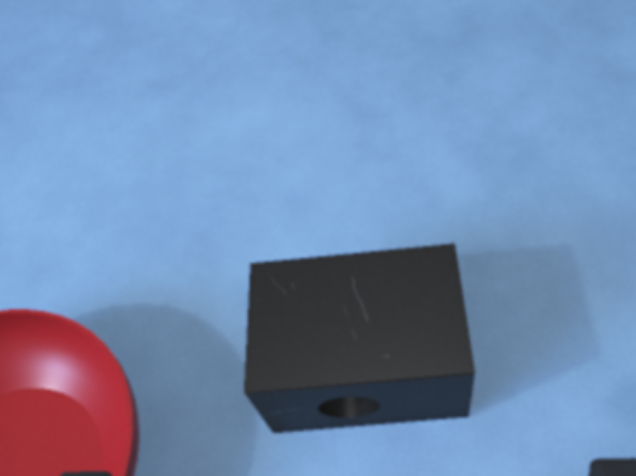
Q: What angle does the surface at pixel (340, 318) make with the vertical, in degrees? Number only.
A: 90
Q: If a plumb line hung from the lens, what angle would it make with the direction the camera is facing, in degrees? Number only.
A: 35
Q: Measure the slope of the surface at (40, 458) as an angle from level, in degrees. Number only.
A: 0
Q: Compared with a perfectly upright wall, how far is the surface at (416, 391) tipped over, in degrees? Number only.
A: 0
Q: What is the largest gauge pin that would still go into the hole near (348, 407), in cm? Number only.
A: 2
